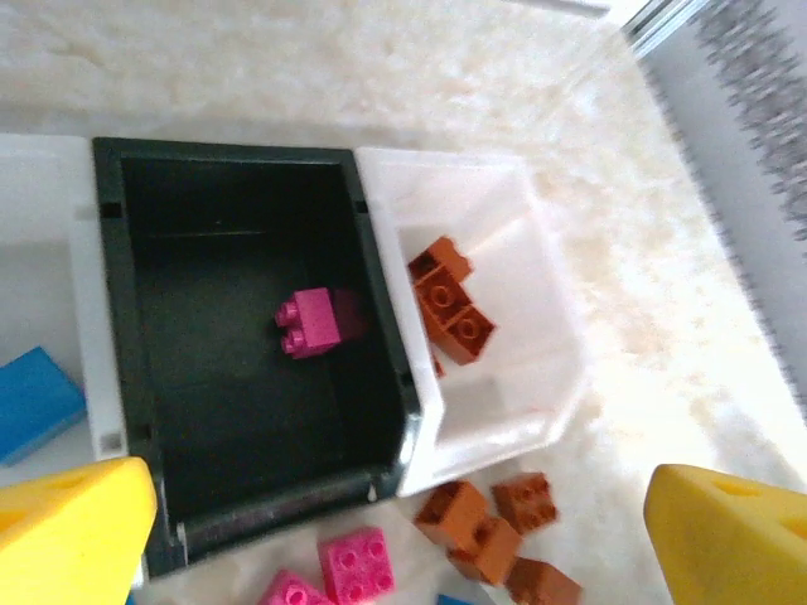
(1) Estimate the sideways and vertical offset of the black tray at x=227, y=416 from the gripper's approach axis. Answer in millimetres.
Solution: left 91 millimetres, down 96 millimetres
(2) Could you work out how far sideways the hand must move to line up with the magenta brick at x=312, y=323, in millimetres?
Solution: left 47 millimetres
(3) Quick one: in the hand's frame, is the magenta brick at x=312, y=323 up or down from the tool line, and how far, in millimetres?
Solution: down 53 millimetres
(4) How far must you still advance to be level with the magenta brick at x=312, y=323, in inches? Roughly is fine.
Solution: 7 inches
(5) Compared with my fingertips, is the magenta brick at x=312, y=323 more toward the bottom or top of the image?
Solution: top
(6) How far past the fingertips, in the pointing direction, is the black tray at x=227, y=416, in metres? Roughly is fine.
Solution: 0.14 metres
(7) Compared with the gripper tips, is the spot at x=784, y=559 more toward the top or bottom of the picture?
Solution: bottom
